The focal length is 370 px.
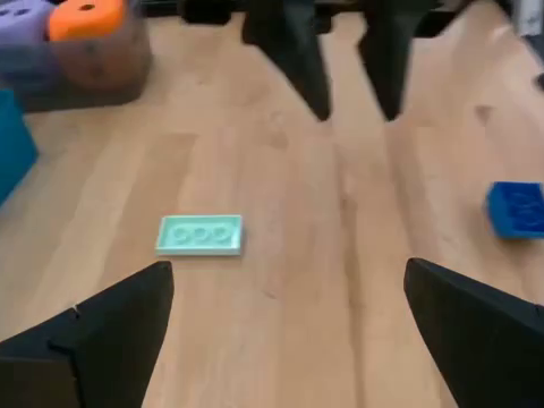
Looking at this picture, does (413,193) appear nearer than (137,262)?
No

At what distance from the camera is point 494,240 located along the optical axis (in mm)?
276

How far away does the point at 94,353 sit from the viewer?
6.3cm

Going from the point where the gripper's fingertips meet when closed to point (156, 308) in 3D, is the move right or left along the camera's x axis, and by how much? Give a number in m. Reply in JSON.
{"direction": "left", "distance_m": 0.033}

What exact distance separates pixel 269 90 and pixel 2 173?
28.0cm

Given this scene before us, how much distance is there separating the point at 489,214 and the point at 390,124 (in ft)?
0.42

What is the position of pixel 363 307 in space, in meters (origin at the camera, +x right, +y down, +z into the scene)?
(0.061, 0.069, 0.248)

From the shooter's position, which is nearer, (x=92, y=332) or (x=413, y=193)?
(x=92, y=332)

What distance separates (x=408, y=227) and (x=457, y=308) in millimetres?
213

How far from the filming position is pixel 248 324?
24.3cm

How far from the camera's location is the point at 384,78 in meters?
0.20

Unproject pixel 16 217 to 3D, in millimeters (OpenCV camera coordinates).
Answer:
(-229, 12, 314)

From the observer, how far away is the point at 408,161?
333mm

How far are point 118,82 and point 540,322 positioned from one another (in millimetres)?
438

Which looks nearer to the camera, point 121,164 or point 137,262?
point 137,262

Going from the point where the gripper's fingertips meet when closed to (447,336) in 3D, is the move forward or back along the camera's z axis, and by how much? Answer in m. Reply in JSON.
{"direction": "back", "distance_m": 0.021}

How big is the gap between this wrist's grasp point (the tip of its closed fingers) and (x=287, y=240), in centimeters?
17.6

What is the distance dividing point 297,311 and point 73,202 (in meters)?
0.22

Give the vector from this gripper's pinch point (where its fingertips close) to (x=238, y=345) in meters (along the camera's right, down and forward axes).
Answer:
(-0.026, 0.071, 0.125)

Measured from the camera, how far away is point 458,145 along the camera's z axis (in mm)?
343

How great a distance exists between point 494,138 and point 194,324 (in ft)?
1.02

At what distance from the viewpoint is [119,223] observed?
0.996 feet

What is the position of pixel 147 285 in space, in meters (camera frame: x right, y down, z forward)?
(-0.030, 0.019, 0.086)

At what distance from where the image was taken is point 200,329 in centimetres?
24.2

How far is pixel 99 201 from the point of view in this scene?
12.64 inches

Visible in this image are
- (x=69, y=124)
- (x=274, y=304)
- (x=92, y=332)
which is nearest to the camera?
(x=92, y=332)

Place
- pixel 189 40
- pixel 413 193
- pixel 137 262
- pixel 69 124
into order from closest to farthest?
pixel 137 262
pixel 413 193
pixel 69 124
pixel 189 40
